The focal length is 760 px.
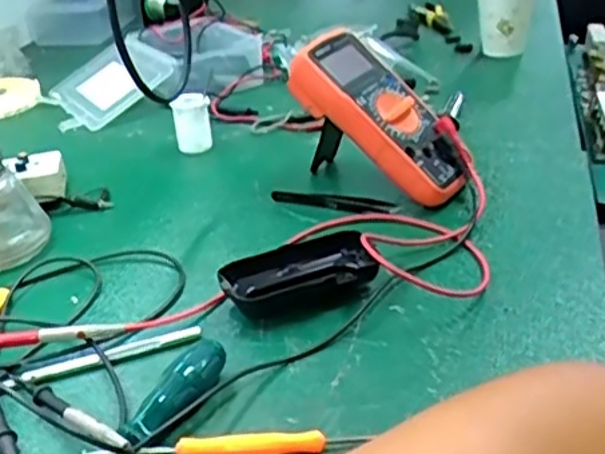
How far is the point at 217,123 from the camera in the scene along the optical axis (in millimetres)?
799

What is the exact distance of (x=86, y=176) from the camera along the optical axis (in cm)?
72.9

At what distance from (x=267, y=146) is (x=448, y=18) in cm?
41.0

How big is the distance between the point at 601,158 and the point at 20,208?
0.504 meters

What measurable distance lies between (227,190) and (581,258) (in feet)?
0.987

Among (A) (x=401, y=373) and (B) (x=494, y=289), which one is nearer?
(A) (x=401, y=373)

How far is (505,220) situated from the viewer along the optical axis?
0.595 meters

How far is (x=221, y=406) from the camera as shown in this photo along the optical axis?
451mm

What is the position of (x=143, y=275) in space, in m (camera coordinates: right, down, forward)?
(-0.121, 0.037, 0.575)

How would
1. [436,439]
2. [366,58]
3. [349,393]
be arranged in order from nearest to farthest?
[436,439], [349,393], [366,58]

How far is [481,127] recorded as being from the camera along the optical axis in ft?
2.505

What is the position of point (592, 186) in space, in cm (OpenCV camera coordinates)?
(24.1, -3.4, 65.0)

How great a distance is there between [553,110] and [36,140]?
1.817ft

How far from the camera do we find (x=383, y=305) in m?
0.522

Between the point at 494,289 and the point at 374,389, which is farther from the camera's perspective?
the point at 494,289

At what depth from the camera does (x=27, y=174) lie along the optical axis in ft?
2.200

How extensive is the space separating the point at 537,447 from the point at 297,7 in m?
1.207

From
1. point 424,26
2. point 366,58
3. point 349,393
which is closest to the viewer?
point 349,393

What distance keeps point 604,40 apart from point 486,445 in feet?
2.360

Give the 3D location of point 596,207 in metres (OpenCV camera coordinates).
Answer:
(0.231, -0.015, 0.613)

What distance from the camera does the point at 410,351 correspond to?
481mm

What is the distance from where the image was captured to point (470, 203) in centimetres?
62.1

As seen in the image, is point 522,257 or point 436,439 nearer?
point 436,439
